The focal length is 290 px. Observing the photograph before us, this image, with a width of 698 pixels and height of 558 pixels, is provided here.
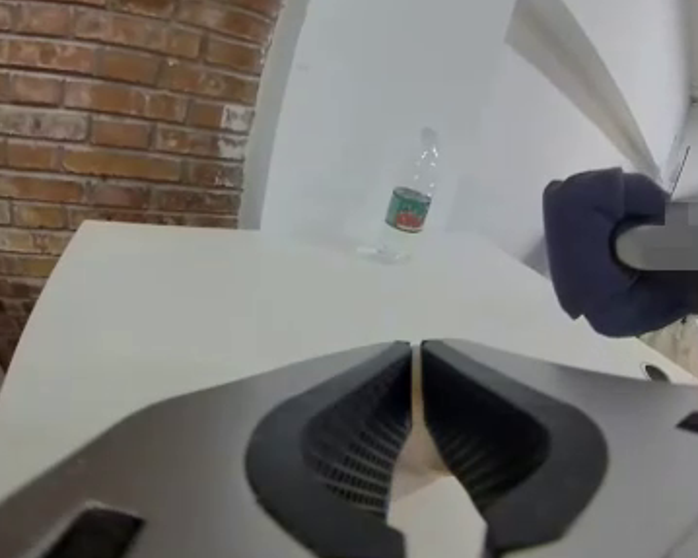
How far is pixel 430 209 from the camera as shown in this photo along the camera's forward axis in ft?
1.922

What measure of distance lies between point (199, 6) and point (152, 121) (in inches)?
8.50

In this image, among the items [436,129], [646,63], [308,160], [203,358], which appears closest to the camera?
[203,358]

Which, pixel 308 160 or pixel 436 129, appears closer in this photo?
pixel 308 160

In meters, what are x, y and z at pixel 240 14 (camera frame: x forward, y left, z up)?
(0.372, 0.215, 0.443)

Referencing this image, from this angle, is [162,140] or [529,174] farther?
[529,174]

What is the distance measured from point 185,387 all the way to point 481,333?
330 millimetres

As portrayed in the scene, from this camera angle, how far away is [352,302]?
0.370 metres

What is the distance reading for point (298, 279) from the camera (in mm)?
382

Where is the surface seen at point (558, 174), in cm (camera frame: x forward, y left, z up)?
(118.7, -106.6, 48.7)

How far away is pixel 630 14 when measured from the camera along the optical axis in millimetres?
551

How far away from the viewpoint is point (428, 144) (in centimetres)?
37.6

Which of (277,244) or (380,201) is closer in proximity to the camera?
(277,244)

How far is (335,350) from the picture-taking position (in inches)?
11.83

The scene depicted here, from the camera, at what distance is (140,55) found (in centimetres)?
35.2

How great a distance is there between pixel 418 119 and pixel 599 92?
139.8 cm

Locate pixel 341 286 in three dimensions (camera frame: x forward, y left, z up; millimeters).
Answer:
(390, 10, -11)

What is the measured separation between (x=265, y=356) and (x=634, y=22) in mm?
1801

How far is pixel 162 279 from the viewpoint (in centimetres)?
30.9

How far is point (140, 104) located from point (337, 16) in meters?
0.370

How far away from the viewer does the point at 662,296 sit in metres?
0.108

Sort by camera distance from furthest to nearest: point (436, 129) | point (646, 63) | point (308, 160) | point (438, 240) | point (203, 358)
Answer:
point (646, 63), point (438, 240), point (436, 129), point (308, 160), point (203, 358)

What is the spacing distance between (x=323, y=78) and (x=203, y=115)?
0.261 meters
